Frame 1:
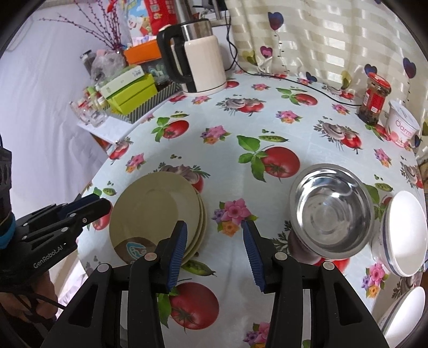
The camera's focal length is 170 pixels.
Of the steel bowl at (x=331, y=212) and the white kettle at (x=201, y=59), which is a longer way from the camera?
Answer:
It's the white kettle.
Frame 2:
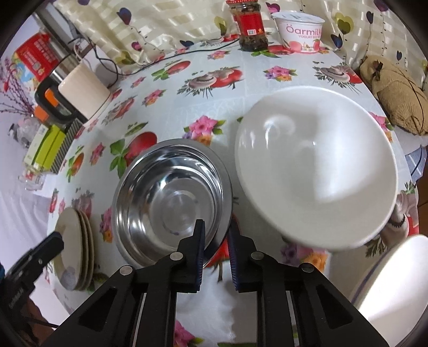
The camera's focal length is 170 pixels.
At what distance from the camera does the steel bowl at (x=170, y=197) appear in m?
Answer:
It's about 0.172 m away.
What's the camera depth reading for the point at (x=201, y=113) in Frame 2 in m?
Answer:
0.218 m.
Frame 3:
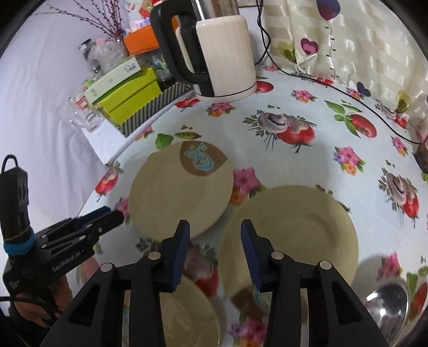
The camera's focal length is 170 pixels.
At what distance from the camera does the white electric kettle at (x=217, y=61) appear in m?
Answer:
That's 0.234 m.
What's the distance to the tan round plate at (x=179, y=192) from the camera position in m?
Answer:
Somewhere near 0.212 m.
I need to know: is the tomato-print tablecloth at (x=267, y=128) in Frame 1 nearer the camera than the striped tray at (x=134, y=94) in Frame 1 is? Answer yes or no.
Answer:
Yes.
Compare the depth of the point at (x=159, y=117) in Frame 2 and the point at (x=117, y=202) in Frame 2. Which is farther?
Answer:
The point at (x=159, y=117) in Frame 2 is further.
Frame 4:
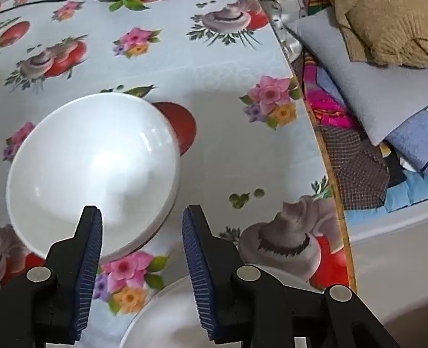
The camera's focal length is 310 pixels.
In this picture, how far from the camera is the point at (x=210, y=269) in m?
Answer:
Depth: 0.090 m.
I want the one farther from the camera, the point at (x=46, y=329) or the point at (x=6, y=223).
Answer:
The point at (x=6, y=223) is farther.
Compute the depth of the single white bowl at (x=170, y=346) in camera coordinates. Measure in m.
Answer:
Its depth is about 0.143 m.
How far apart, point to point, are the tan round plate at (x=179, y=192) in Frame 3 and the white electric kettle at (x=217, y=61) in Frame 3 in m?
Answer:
That's roughly 0.233 m.
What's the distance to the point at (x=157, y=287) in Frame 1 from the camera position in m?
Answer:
0.064 m, roughly.
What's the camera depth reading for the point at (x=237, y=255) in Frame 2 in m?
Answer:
Close to 0.086 m.
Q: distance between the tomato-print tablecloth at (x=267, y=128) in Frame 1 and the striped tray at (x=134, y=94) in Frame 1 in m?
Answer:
That's roughly 0.417 m.
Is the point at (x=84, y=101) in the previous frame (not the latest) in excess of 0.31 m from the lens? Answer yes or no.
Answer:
Yes.
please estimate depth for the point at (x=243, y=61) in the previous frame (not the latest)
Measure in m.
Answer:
The point at (x=243, y=61) in the previous frame (not the latest) sits about 0.244 m away.
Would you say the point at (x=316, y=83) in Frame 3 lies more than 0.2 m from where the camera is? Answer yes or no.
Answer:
Yes.
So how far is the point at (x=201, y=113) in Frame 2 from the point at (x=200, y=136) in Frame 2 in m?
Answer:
Approximately 0.043 m.
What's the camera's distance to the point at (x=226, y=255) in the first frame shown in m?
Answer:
0.192 m, roughly.
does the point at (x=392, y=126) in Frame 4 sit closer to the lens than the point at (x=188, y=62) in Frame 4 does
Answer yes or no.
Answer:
No.
